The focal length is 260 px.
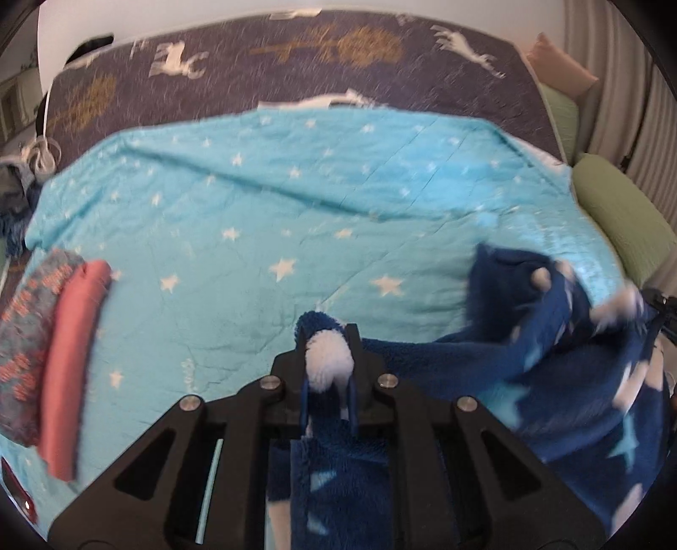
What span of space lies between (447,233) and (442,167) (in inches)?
9.38

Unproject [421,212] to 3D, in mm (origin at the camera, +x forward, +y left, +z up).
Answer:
(428, -164, 97)

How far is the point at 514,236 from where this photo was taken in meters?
0.323

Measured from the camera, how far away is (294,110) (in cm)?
47.0

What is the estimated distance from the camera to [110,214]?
39.0 cm

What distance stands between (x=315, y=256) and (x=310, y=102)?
431 millimetres

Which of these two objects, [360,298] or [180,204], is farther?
[180,204]

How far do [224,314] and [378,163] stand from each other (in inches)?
14.96

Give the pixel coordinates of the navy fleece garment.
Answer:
[571,381]

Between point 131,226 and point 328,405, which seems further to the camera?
point 131,226

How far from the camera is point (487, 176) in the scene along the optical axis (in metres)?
0.482

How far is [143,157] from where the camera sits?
1.502ft

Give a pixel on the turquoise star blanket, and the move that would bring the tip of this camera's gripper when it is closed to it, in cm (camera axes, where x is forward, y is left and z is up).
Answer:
(271,203), offset (27.3, 9.0, 13.7)

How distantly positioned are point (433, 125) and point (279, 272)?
0.505 meters

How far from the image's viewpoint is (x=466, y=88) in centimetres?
54.4

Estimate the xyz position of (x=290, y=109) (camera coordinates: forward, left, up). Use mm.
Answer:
(474, 78, 333)

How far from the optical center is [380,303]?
20.9 centimetres

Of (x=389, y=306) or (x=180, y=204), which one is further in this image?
(x=180, y=204)

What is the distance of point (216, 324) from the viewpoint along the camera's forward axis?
197 millimetres
